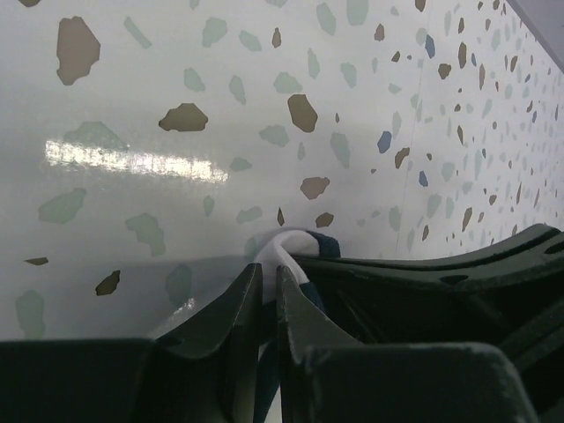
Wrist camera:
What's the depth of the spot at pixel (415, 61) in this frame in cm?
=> 22.6 centimeters.
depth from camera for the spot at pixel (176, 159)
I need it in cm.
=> 13.3 centimeters.
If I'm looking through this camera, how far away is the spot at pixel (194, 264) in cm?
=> 14.4 centimeters.
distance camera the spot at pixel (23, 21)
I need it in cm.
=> 9.8 centimeters.
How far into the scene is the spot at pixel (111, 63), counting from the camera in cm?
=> 11.4 centimeters.
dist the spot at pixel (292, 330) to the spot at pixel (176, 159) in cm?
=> 8.5 centimeters.
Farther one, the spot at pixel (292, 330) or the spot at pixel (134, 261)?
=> The spot at pixel (134, 261).
